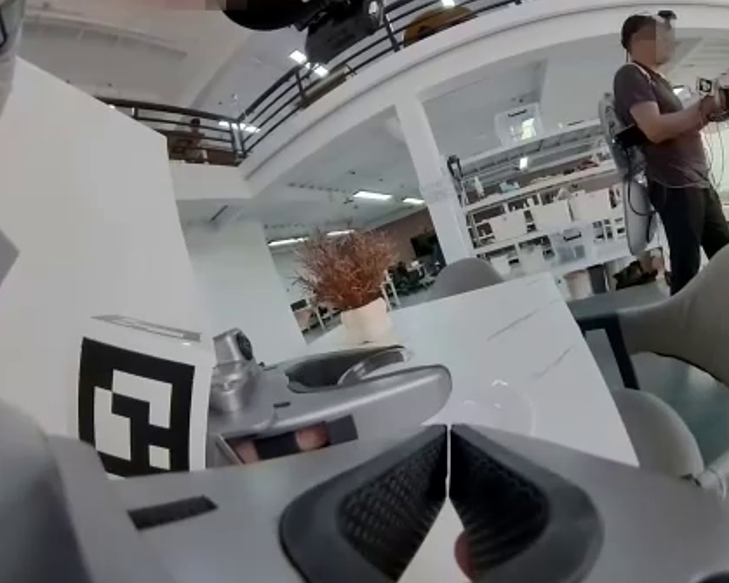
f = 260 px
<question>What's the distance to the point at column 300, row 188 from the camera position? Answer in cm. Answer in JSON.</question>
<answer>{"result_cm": 437.1}</answer>
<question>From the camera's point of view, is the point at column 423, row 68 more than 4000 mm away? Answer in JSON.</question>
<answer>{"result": false}</answer>
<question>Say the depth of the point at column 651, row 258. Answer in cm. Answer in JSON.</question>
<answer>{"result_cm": 154.6}</answer>
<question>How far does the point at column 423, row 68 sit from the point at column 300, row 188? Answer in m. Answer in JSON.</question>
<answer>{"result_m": 2.807}</answer>
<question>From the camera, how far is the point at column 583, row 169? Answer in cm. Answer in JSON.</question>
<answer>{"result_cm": 164.2}</answer>
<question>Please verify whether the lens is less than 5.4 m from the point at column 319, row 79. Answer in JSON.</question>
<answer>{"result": true}</answer>
